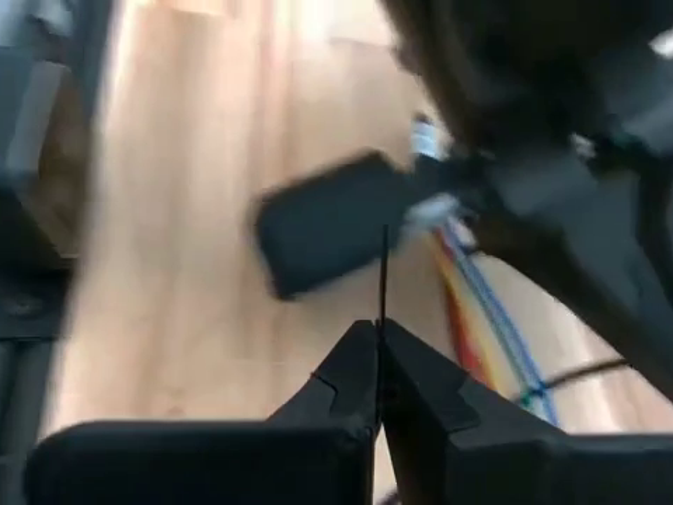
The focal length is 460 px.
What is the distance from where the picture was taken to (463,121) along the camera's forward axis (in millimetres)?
119

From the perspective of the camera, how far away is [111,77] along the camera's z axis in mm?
188

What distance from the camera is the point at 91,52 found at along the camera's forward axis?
191 millimetres

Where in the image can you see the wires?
(477, 286)

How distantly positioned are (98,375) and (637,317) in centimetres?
15.4

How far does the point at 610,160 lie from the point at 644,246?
0.025 metres

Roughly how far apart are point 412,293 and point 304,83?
0.368ft

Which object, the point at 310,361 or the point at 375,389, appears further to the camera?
the point at 310,361

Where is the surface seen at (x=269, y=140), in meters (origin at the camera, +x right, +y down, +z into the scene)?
(-0.028, -0.047, 0.193)

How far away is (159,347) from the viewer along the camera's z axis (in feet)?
0.469

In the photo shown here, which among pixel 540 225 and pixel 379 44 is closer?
pixel 540 225

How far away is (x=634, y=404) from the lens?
0.592 ft

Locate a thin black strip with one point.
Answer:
(384, 274)

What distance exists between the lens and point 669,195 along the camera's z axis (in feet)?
0.392

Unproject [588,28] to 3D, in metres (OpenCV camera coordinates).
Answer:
(0.061, -0.054, 0.110)

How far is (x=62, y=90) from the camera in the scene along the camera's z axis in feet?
0.393

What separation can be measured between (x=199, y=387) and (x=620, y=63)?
0.147m

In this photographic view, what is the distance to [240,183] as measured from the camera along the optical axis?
17.9cm

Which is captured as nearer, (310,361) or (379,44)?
(310,361)
